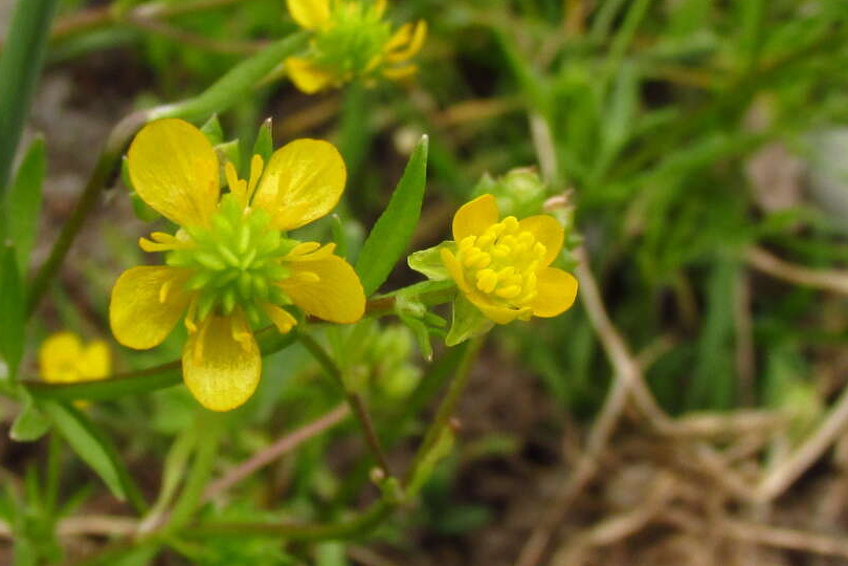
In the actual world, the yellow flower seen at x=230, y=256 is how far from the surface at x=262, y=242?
Estimated: 0.2 centimeters.
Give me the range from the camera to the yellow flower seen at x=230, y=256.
10.7 centimeters from the camera.
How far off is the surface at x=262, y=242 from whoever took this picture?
Approximately 10.7 centimeters.
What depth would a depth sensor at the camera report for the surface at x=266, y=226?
That's 10.7 centimeters.
